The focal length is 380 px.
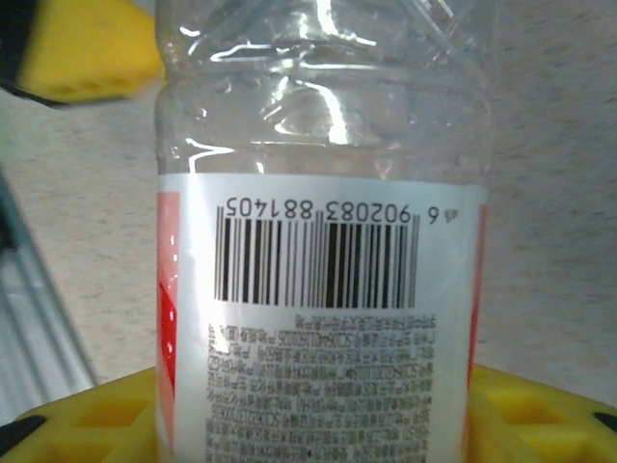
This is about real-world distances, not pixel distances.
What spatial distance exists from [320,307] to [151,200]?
0.846ft

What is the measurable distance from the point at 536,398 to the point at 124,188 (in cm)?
29.5

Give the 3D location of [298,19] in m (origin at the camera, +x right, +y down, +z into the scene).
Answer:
(-0.002, -0.037, 0.065)

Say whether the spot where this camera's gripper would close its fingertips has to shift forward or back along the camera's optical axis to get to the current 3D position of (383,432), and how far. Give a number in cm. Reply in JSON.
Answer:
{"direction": "back", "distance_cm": 4.0}

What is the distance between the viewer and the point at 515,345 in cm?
18.8

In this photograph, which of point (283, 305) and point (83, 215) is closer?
point (283, 305)

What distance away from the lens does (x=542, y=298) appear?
187 millimetres

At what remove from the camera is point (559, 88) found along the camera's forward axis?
0.641 feet

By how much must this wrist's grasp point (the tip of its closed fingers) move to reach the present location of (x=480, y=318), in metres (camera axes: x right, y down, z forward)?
(0.088, 0.009, 0.103)

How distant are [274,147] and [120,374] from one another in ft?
0.89

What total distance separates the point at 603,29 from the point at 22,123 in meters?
0.44

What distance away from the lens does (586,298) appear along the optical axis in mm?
181

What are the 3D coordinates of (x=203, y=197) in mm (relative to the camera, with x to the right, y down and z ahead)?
(-15, -5, 54)

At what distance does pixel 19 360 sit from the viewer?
0.987 ft

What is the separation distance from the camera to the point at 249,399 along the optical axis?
0.05m

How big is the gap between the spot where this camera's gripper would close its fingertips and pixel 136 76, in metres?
0.14

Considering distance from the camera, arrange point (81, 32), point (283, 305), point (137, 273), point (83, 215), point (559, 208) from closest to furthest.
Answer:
point (283, 305) < point (81, 32) < point (559, 208) < point (137, 273) < point (83, 215)

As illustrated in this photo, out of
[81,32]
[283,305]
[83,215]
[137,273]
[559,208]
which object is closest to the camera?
[283,305]

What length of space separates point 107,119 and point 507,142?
293 mm

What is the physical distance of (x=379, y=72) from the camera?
62mm

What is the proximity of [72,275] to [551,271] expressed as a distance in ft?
1.08

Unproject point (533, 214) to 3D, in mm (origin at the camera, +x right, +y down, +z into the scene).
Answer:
(115, -11, 193)

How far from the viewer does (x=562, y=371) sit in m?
0.18

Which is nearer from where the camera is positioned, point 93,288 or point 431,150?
point 431,150

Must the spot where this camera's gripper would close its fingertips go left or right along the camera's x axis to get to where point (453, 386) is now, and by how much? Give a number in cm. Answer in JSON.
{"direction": "right", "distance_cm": 2.1}

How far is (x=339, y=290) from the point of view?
0.172 ft

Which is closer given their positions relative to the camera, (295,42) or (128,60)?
(295,42)
